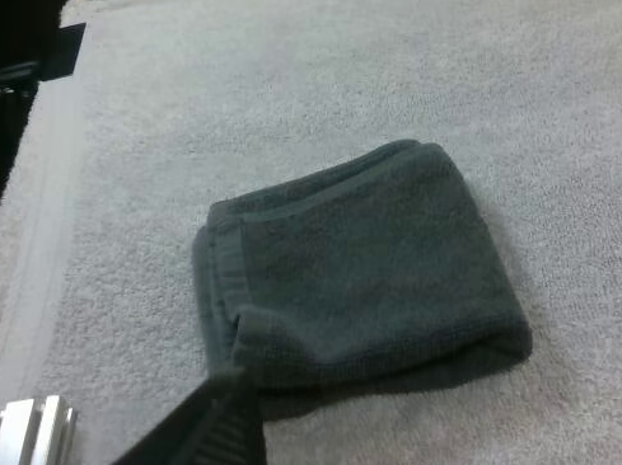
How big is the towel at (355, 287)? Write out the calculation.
Actual span ≈ 15.5 cm
Edge pixels: (204, 340), (491, 241)
Span in the image = √((491 − 204)² + (340 − 241)²) = 304 px
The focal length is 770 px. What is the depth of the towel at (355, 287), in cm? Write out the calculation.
Depth = focal length × actual span ÷ span in the image = 770 × 15.5 ÷ 304 = 39.3 cm
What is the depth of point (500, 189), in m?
0.46
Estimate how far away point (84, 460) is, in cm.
36.4
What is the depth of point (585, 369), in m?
0.37
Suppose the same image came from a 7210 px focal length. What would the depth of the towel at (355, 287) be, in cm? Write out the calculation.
Depth = focal length × actual span ÷ span in the image = 7210 × 15.5 ÷ 304 = 367.6 cm
